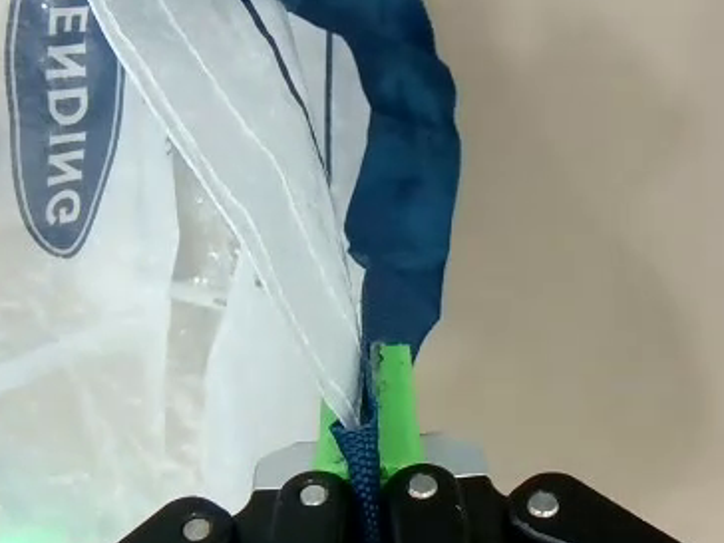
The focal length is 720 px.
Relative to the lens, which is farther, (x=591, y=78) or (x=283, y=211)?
(x=591, y=78)

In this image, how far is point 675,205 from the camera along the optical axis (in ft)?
1.032

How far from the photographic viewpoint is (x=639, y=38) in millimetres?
299

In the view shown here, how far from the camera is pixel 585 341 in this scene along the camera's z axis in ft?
1.116

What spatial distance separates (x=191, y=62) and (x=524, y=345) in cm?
26.8

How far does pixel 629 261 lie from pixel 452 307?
0.089 metres

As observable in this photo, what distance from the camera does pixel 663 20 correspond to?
29.4 centimetres

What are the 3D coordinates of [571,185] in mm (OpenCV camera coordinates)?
(97, -39, 323)

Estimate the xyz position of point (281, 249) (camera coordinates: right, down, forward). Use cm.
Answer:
(-1.4, -0.4, 12.0)

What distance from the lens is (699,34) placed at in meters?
0.292

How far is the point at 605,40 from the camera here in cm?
30.2

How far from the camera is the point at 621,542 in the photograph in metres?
0.092

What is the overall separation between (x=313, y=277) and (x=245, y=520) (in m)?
0.043

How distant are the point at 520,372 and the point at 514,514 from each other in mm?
259

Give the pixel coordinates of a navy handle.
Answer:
[400, 156]

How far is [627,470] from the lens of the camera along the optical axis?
0.353m

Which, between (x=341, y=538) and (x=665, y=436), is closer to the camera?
(x=341, y=538)

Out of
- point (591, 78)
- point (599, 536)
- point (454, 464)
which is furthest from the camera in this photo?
point (591, 78)
